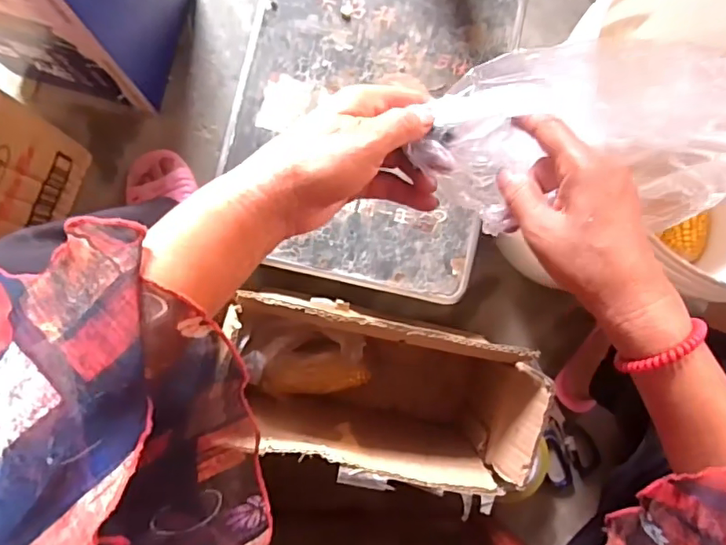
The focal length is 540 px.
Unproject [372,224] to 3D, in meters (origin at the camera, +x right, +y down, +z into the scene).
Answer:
(0.013, -0.056, 0.645)

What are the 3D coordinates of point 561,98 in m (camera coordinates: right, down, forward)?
(0.127, -0.111, 0.332)

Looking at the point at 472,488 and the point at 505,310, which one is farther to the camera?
the point at 505,310

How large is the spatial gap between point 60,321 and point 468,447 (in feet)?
1.573

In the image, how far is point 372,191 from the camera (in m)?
0.351

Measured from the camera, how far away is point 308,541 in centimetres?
69.3

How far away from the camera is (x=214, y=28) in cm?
74.5

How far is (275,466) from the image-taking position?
69.9 cm

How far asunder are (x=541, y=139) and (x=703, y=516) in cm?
21.8

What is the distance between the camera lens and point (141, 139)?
2.413ft

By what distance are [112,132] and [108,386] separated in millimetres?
580

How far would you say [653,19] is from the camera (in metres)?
0.522

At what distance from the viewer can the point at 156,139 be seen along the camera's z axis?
0.737 m

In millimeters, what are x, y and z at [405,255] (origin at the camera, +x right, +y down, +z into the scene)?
(52, -20, 645)

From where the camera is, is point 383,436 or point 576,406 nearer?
point 383,436

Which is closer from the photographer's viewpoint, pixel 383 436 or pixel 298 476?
pixel 383 436

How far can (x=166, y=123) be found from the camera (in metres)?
0.739

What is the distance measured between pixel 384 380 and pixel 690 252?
43.4 cm

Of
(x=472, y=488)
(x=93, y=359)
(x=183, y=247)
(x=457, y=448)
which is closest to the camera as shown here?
(x=93, y=359)

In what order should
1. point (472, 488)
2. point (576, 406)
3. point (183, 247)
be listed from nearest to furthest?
point (183, 247) → point (472, 488) → point (576, 406)

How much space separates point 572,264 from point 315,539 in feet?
1.853

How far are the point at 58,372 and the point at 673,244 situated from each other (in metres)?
0.617

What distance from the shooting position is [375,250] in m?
0.644
